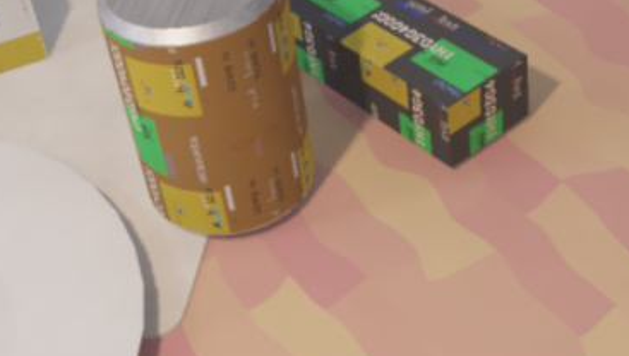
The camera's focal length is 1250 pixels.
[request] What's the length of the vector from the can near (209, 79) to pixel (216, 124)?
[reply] 2.2 centimeters
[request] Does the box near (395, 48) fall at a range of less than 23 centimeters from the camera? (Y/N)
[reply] N
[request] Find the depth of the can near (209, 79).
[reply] 46.5 centimeters
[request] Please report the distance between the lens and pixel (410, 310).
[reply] 49.2 centimeters
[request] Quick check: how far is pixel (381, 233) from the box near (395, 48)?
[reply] 8.4 centimeters
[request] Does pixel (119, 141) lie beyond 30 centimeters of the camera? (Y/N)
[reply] Y
